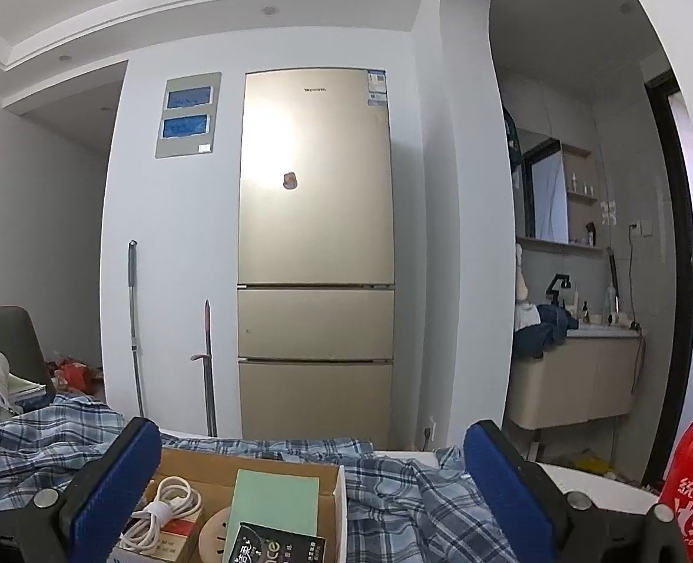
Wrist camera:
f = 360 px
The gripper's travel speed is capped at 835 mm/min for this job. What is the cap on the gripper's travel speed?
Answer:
835 mm/min
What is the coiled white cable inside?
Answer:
An open cardboard box
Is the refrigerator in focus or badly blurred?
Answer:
In focus
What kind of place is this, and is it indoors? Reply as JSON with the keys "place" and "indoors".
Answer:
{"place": "home", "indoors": true}
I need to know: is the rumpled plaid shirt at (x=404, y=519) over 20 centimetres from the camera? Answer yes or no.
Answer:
Yes.
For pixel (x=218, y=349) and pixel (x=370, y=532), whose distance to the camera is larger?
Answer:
pixel (x=218, y=349)
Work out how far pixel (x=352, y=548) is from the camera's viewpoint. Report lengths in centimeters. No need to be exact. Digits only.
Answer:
26
